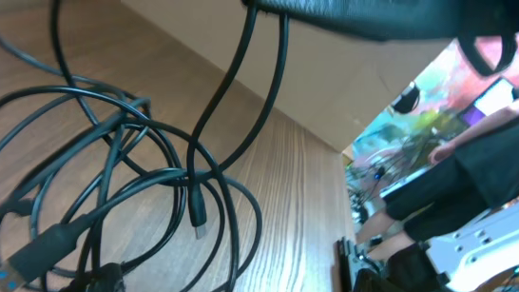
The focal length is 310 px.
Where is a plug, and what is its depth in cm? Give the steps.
Location: (34, 260)
Endpoints: (33, 241), (52, 267)
Apparent size = √((52 - 33)² + (267 - 241)²) = 32 px
Physical size ≈ 1.2 cm
Distance from the camera = focal length · physical size / apparent size = 310 · 1.2 / 32 = 11.6 cm
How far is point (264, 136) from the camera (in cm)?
74.4
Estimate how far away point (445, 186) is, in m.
1.521
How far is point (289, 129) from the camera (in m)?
0.849
